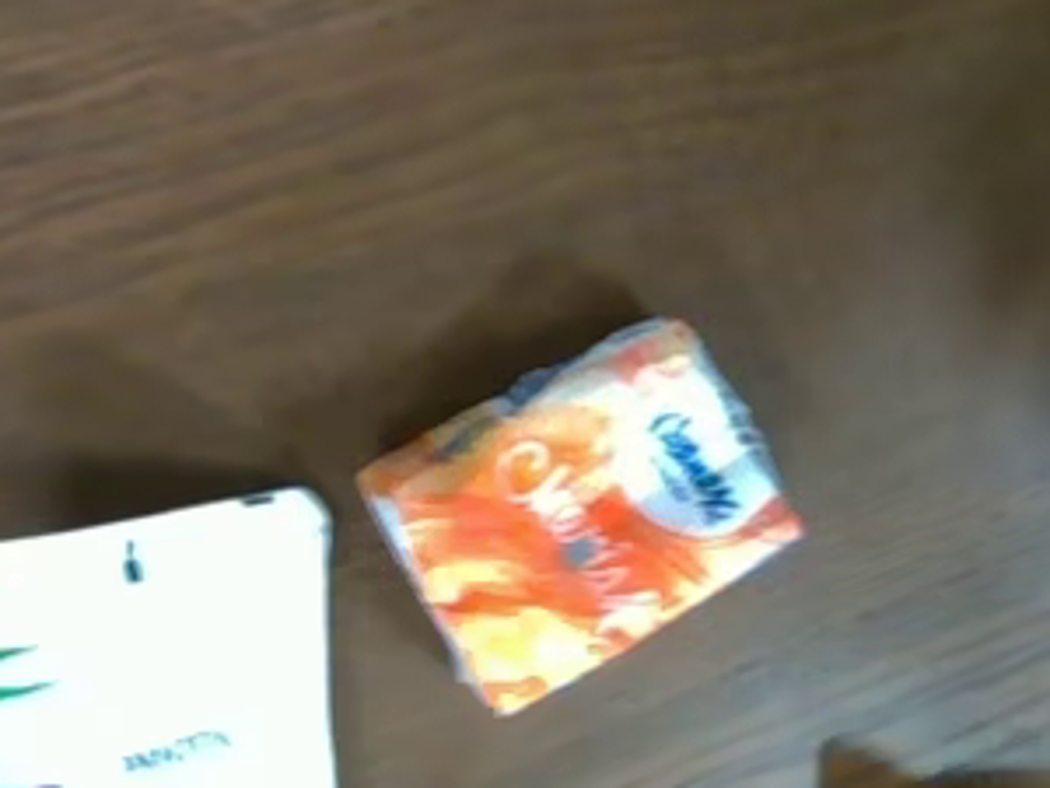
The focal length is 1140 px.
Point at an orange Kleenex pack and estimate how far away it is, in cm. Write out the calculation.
Pixel: (582, 509)
Opposite edges: (424, 599), (748, 418)
Size in the image = sqrt((748 - 424)**2 + (599 - 418)**2) = 371 px
Real size ~ 7.4 cm
Distance from the camera = focal length * real size / size in the image = 1140 * 7.4 / 371 = 22.7 cm
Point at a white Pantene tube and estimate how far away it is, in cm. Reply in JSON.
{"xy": [120, 639], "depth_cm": 19.4}
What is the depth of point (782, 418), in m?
0.262
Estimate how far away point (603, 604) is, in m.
0.220
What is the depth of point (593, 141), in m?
0.241
